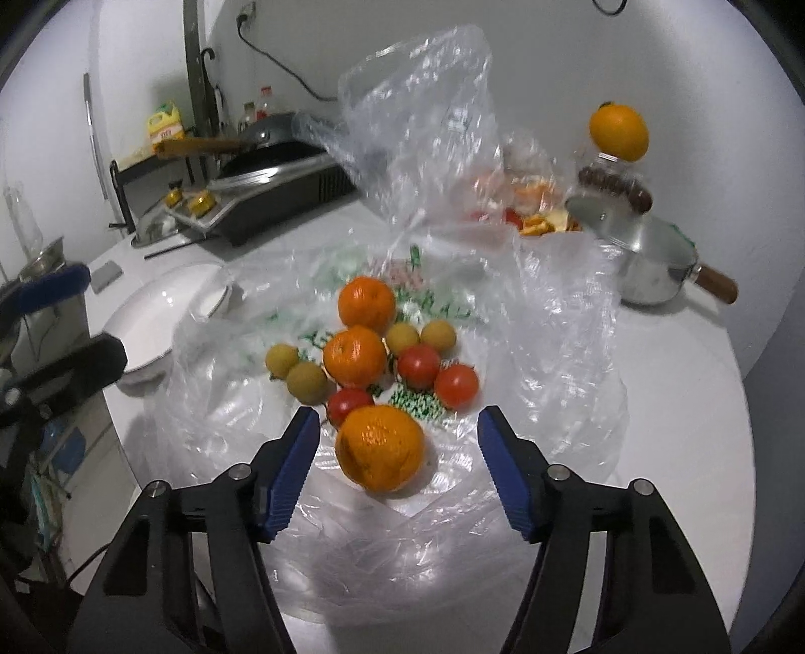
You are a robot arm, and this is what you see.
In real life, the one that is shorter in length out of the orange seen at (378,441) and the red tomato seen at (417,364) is the red tomato.
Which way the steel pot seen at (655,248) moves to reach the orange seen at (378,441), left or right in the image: left.
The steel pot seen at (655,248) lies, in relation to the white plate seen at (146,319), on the right side of it in the image.
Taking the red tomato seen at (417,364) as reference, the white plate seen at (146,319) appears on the left side in the photo.
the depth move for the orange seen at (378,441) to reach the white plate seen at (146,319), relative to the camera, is farther
